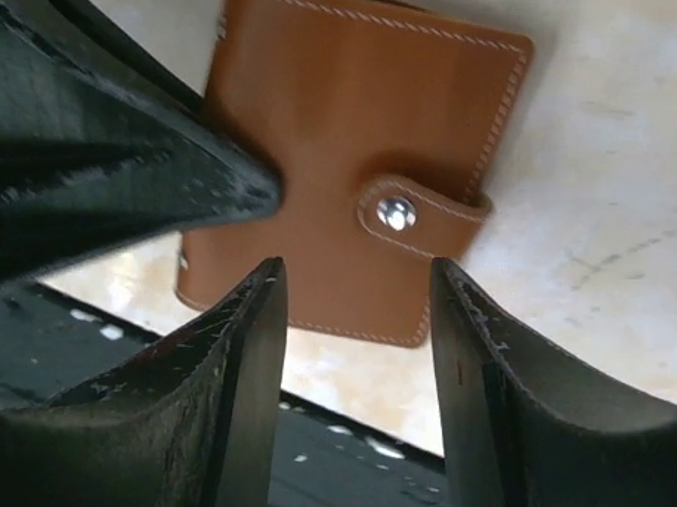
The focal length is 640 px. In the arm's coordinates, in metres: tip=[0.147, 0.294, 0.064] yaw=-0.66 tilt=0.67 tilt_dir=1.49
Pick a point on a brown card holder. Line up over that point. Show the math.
Brown card holder: pixel (364, 87)
Where the gripper would land: (403, 223)
Offset right in the picture ≈ -0.010 m
Offset up in the picture ≈ 0.037 m
Picture right, in the arm's axes = (cos(yaw), sin(yaw)) = (cos(-0.66), sin(-0.66)) = (0.790, -0.613)
Picture up, in the arm's axes = (-sin(yaw), cos(yaw)) = (0.613, 0.790)
Move = offset right × picture right + offset up × picture up = -0.010 × (0.790, -0.613) + 0.037 × (0.613, 0.790) = (0.015, 0.035) m
Goal = tip + move = (0.147, 0.294) + (0.015, 0.035) = (0.162, 0.329) m
Distance to move = √(0.015² + 0.035²) = 0.038 m
Lined up before moving (within 0.02 m)? 0.038 ≥ 0.02, so no
